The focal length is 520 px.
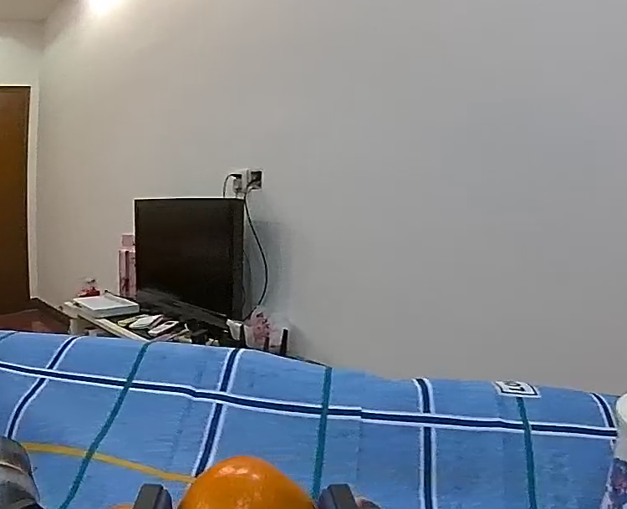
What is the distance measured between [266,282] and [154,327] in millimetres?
496

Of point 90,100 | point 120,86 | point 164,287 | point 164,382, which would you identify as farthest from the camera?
point 90,100

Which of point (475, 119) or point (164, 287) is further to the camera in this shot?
point (164, 287)

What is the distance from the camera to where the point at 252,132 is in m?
1.932

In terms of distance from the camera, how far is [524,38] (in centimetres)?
118.3

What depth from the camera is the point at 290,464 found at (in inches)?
12.68

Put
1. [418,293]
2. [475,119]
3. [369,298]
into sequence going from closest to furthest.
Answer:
[475,119], [418,293], [369,298]

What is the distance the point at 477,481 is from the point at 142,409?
0.811 ft

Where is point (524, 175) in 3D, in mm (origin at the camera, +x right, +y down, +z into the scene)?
(529, -216, 1212)

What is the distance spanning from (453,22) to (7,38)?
13.411 feet

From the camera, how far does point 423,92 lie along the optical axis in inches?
55.51

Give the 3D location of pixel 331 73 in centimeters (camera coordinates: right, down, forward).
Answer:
(7.3, -60.6, 164.5)

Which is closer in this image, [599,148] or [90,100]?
[599,148]

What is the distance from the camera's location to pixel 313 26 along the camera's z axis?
1.693 m

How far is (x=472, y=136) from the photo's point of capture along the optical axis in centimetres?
130.9

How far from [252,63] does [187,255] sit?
0.814 m

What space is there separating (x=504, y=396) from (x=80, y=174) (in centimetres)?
336.5

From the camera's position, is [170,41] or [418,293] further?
[170,41]

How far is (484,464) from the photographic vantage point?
31.9 centimetres

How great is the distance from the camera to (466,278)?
1.329m

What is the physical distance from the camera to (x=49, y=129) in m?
3.709

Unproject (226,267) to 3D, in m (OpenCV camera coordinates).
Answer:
(-0.315, 0.043, 1.851)

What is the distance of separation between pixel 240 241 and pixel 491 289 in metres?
0.901
